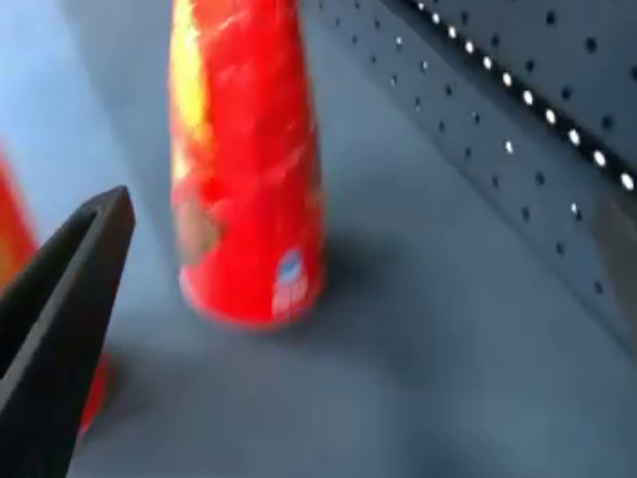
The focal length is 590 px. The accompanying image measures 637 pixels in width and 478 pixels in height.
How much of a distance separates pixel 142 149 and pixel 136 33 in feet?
0.414

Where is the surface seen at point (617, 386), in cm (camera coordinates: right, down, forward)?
(13.1, 6.5, 26.0)

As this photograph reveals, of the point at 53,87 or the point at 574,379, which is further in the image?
the point at 53,87

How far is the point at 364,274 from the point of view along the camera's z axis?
0.291m

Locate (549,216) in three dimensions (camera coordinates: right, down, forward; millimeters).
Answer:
(112, -11, 288)

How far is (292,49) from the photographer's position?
156 mm

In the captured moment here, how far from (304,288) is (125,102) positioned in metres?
0.193

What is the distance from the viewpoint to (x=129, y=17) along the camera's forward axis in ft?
1.412

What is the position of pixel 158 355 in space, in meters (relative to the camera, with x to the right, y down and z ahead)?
(-0.069, 0.050, 0.255)

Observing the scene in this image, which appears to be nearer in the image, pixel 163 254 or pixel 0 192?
pixel 0 192

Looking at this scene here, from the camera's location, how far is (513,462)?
0.776ft

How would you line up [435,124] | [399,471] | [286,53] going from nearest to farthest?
[286,53] < [399,471] < [435,124]

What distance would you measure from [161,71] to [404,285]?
0.221m

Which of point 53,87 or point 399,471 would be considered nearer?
point 399,471

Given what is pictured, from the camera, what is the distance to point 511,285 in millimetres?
292

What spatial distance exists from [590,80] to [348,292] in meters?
0.148

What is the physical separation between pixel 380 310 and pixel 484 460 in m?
0.078

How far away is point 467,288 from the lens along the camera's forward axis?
28.9 centimetres

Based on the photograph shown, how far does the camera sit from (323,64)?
0.409 metres

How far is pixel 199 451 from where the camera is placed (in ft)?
0.756

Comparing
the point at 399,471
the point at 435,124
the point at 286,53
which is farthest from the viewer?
the point at 435,124

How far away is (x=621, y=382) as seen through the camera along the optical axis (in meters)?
0.262

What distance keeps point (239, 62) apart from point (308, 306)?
0.141 meters
